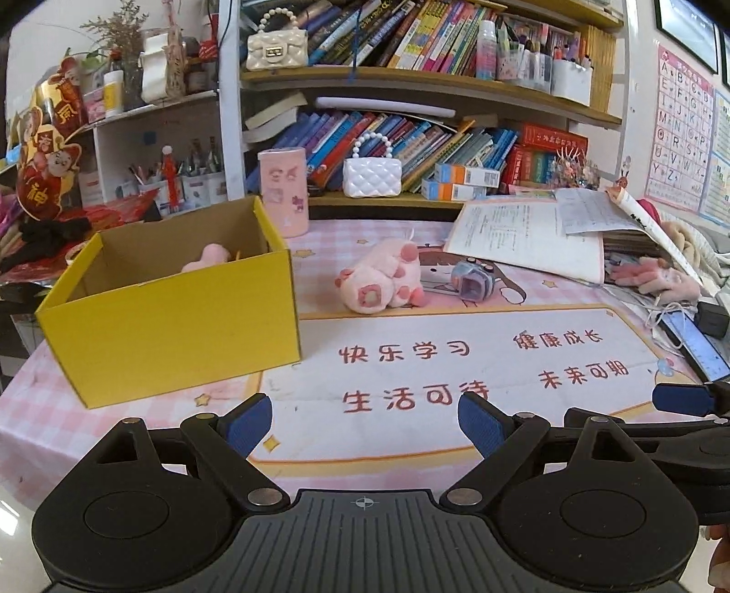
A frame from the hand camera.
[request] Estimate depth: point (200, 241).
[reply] Approx. 40.8 centimeters.
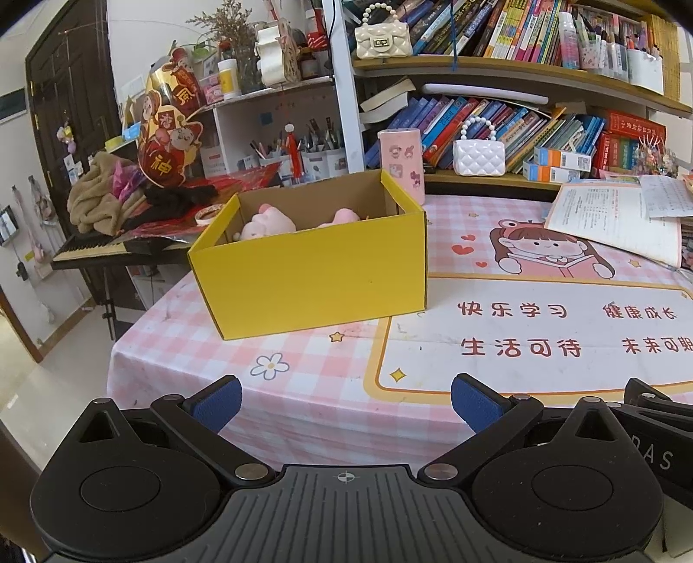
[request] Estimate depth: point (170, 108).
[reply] Approx. 67.6 centimeters.
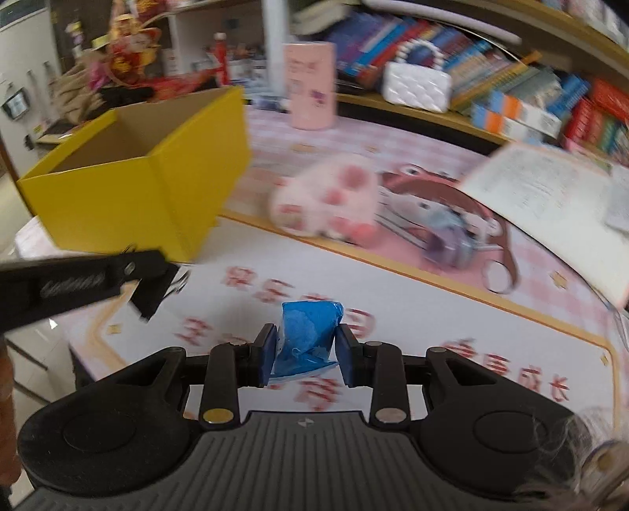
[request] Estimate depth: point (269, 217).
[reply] Approx. 31.1 centimeters.
